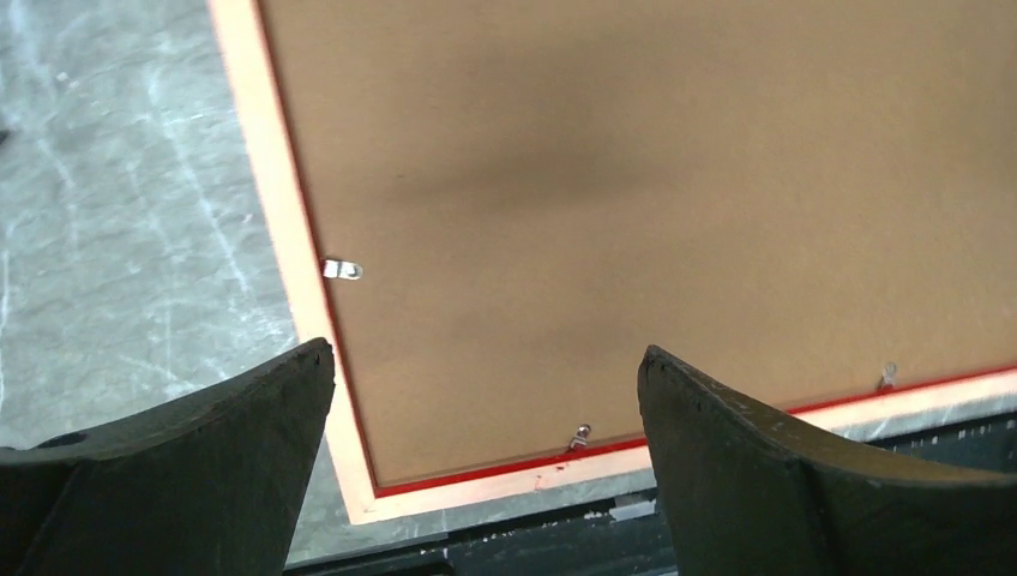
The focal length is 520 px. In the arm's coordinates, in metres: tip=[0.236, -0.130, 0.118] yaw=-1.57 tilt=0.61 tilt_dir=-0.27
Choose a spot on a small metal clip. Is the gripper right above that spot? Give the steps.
Small metal clip: at (337, 269)
Spot straight below the gripper: (453, 260)
Gap right in the picture ≈ -0.055 m
Gap up in the picture ≈ -0.003 m
Picture right, in the arm's axes = (cos(yaw), sin(yaw)) = (cos(-1.57), sin(-1.57)) = (0.001, -1.000)
Picture up, in the arm's axes = (-sin(yaw), cos(yaw)) = (1.000, 0.001)
Move = gap right × picture right + gap up × picture up = -0.055 × (0.001, -1.000) + (-0.003) × (1.000, 0.001) = (-0.003, 0.055) m
Goal = tip + move = (0.236, -0.130) + (-0.003, 0.055) = (0.233, -0.075) m
Length of the move = √((-0.003)² + 0.055²) = 0.055 m
Lined up (within 0.02 m)? 0.055 ≥ 0.02, so no
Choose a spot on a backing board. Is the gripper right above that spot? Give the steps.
Backing board: at (697, 177)
Spot straight below the gripper: (453, 260)
Gap right in the picture ≈ 0.122 m
Gap up in the picture ≈ 0.040 m
Picture right, in the arm's axes = (cos(yaw), sin(yaw)) = (cos(-1.57), sin(-1.57)) = (0.001, -1.000)
Picture up, in the arm's axes = (-sin(yaw), cos(yaw)) = (1.000, 0.001)
Move = gap right × picture right + gap up × picture up = 0.122 × (0.001, -1.000) + 0.040 × (1.000, 0.001) = (0.040, -0.122) m
Goal = tip + move = (0.236, -0.130) + (0.040, -0.122) = (0.276, -0.252) m
Length of the move = √(0.040² + (-0.122)²) = 0.128 m
Lined up (within 0.02 m)? 0.128 ≥ 0.02, so no
